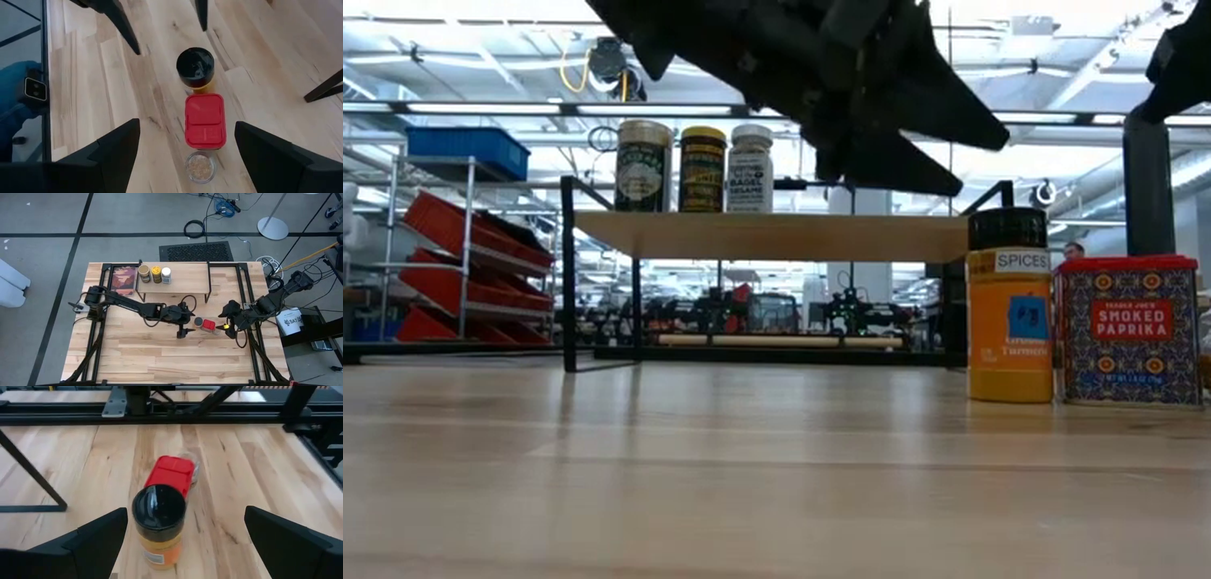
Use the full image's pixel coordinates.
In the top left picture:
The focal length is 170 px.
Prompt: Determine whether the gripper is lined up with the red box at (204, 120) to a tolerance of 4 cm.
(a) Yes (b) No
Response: (b)

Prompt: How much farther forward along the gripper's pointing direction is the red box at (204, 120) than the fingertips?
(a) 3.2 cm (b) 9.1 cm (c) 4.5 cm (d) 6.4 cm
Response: (b)

